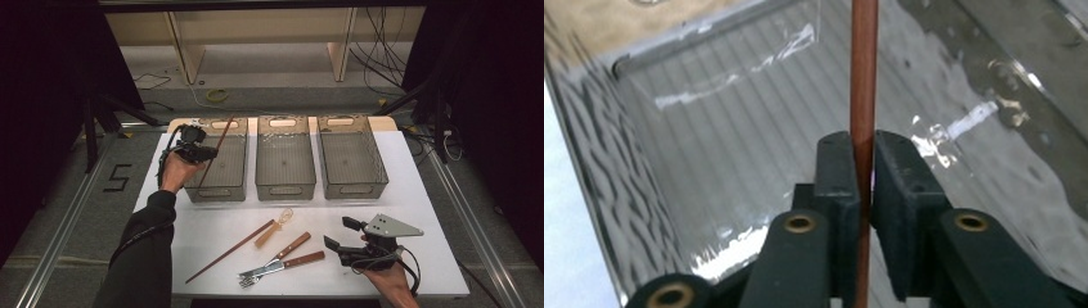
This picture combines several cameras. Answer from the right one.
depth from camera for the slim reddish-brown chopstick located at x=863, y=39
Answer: ~0.091 m
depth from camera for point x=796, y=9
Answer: ~0.242 m
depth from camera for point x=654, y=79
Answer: ~0.223 m
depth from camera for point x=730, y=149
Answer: ~0.206 m
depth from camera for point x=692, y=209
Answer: ~0.194 m
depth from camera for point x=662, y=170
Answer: ~0.202 m
